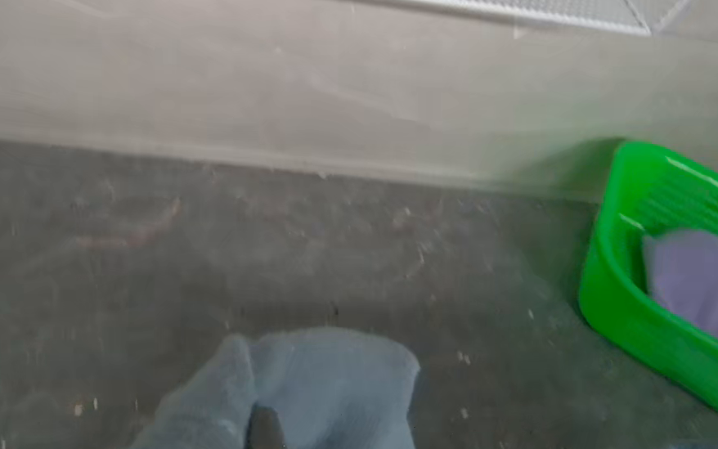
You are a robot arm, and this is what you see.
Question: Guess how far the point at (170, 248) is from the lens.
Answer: Around 547 mm

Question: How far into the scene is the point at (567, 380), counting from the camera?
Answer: Around 639 mm

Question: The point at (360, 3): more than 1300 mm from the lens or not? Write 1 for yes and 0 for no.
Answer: 0

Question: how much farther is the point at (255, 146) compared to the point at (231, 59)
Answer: Around 102 mm

